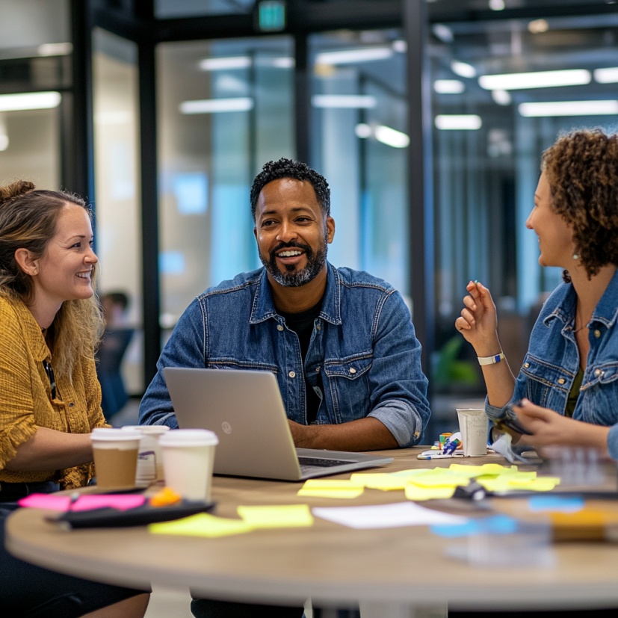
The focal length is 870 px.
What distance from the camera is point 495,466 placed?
179 cm

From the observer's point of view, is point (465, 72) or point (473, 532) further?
point (465, 72)

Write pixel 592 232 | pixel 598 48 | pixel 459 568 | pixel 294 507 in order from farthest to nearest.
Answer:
pixel 598 48 > pixel 592 232 > pixel 294 507 > pixel 459 568

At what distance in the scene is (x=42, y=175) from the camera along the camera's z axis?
18.7ft

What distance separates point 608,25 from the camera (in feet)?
16.5

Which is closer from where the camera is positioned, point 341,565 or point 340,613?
point 341,565

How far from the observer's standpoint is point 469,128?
5.52m

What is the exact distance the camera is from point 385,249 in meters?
5.47

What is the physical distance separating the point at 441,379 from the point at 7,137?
3.16m

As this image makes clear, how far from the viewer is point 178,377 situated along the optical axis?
1709mm

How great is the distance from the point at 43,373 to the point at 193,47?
403cm

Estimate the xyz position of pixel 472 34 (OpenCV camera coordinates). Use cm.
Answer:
(99, -167, 528)

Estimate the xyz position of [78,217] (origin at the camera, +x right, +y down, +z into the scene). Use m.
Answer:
(-0.63, -0.25, 2.37)

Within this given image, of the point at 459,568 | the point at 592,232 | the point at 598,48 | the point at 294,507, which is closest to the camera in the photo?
the point at 459,568

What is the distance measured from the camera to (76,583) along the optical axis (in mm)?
1763

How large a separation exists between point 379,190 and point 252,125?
3.19ft

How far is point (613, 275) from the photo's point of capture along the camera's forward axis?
6.47 feet

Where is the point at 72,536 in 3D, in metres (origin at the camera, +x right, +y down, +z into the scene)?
(-0.34, 0.33, 1.26)

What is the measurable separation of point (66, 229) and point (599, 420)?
143cm

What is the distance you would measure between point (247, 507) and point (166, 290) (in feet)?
14.7

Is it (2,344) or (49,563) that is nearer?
(49,563)

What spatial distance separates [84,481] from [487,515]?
119cm

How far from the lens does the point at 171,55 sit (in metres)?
5.65
